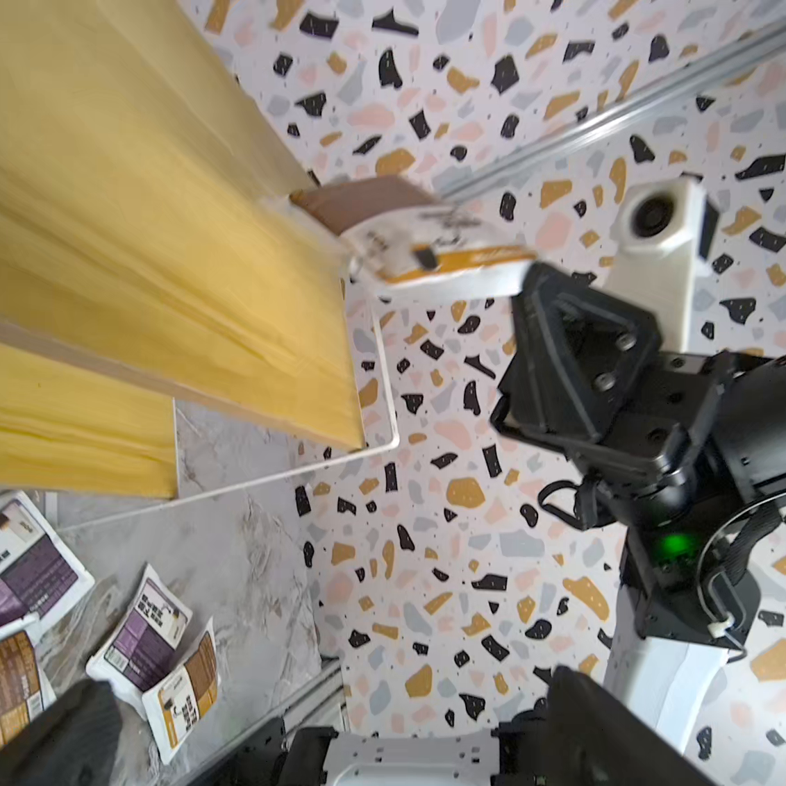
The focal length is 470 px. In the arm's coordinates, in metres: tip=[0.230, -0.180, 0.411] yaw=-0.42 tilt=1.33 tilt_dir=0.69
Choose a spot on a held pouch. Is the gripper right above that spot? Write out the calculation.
Held pouch: at (439, 248)
Spot straight below the gripper: (110, 714)
Error right in the image ≈ 0.016 m
Error up in the image ≈ 0.133 m
Image right, in the arm's axes = (cos(yaw), sin(yaw)) = (cos(-0.42), sin(-0.42)) = (0.913, -0.408)
Image up, in the arm's axes = (-sin(yaw), cos(yaw)) = (0.408, 0.913)
Move = error right · image right + error up · image up = 0.016 · (0.913, -0.408) + 0.133 · (0.408, 0.913) = (0.069, 0.115) m
Target = tip + move = (0.230, -0.180) + (0.069, 0.115) = (0.299, -0.065) m
Length of the move = √(0.069² + 0.115²) = 0.134 m
Lined up (within 0.02 m)? 0.134 ≥ 0.02, so no
